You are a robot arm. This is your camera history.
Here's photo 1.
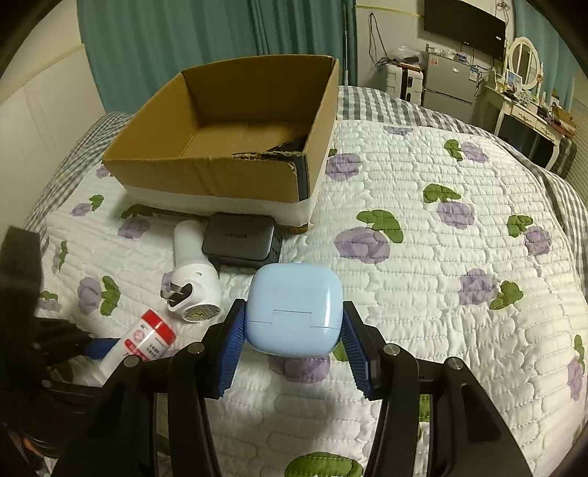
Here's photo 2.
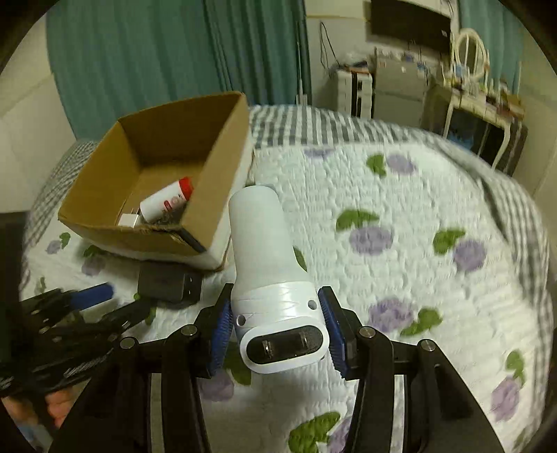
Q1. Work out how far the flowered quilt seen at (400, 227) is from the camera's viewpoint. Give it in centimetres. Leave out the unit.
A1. 20.7

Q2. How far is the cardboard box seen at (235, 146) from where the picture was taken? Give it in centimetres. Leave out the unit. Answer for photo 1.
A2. 27.8

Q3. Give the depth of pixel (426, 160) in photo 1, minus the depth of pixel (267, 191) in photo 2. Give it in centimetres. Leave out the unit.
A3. 10.5

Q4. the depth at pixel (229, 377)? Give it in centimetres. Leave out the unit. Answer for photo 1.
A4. 7.2

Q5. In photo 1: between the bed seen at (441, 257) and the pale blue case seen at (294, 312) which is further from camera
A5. bed

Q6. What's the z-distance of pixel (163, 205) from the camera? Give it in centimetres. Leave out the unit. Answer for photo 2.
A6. 24.1

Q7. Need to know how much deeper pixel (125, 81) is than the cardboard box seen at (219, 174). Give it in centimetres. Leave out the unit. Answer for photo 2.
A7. 59.9

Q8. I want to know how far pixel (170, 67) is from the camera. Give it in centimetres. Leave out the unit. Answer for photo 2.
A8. 106.7

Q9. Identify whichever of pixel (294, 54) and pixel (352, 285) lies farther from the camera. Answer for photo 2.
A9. pixel (294, 54)

